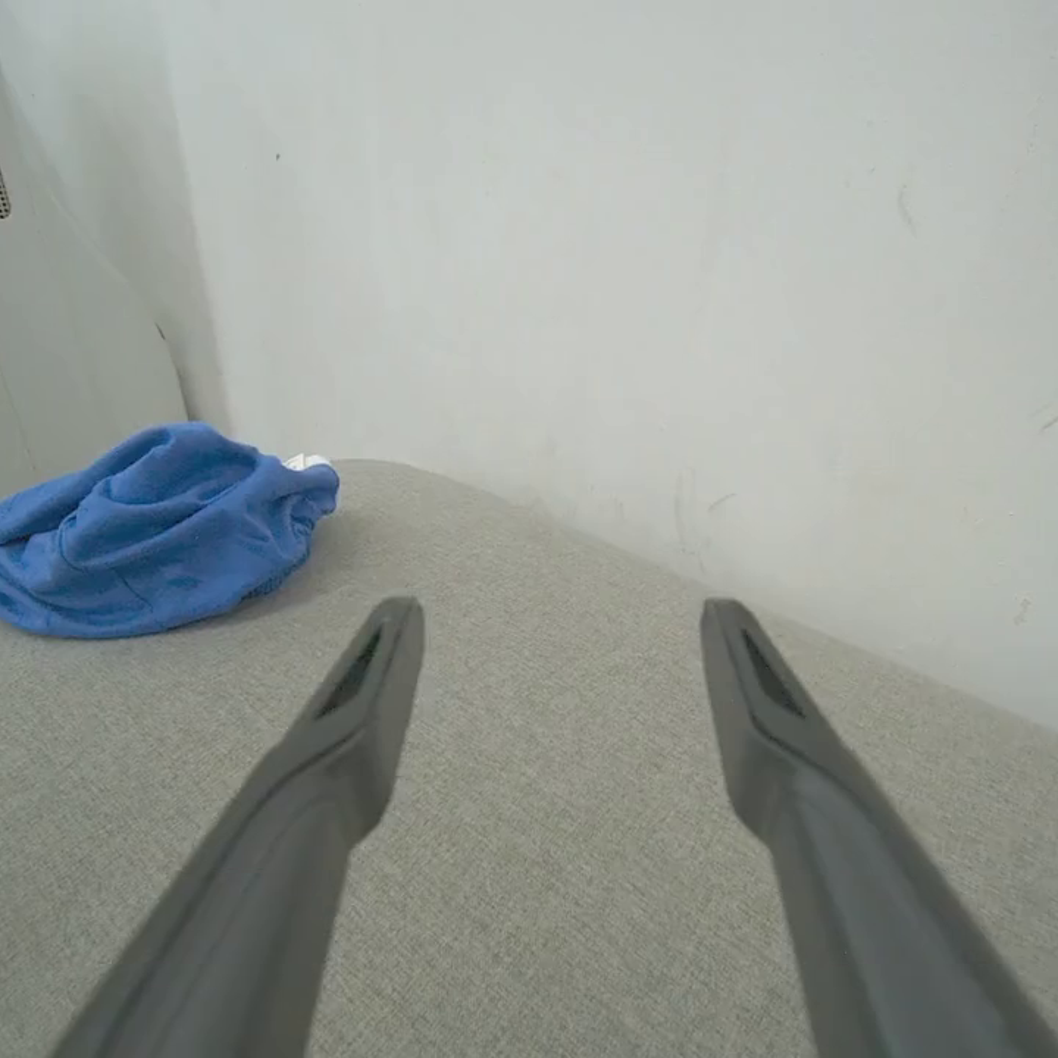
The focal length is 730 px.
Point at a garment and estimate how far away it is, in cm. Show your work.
Position in the image: (137, 532)
Edges: (109, 451), (193, 622)
Span in pixels = sqrt((193 - 109)^2 + (622 - 451)^2) = 191 px
Physical span: about 9.6 cm
Distance = focal length * physical span / span in pixels = 730 * 9.6 / 191 = 36.7 cm
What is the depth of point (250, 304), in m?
0.89
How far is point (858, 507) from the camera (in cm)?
51.6
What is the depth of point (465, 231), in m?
0.64
